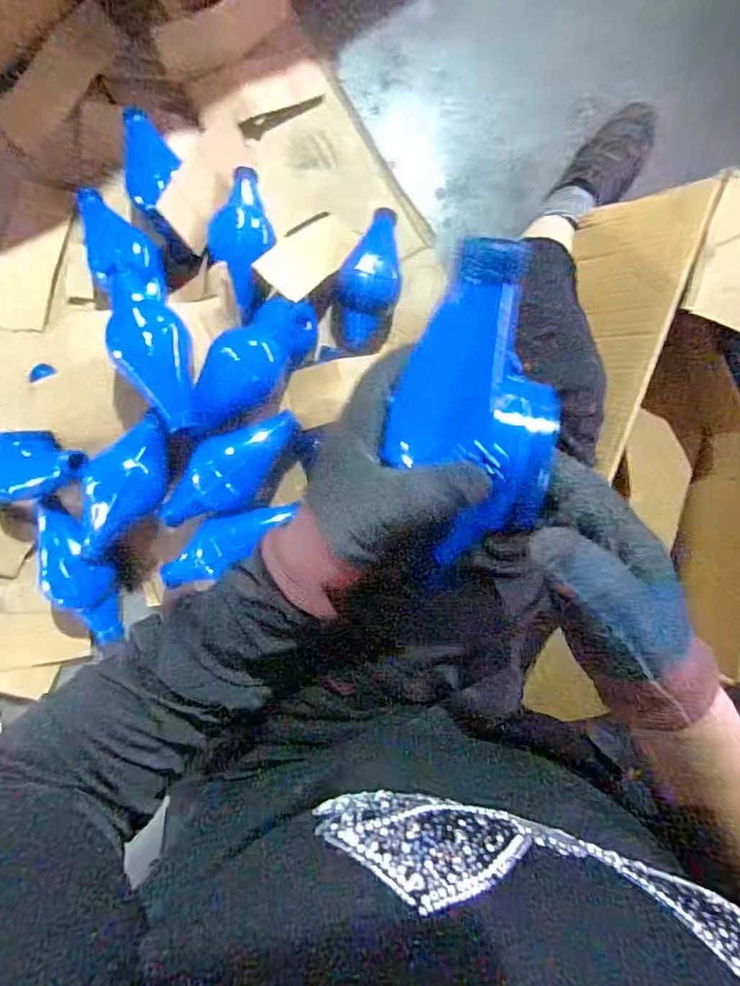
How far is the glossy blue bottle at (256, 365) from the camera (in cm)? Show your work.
Edge pixels: (194, 406), (316, 317)
True span: about 17.2 cm
Span in the image = sqrt((316 - 194)^2 + (406 - 317)^2) = 151 px
Focal length: about 510 px
Distance = focal length * true span / span in the image = 510 * 17.2 / 151 = 58.1 cm
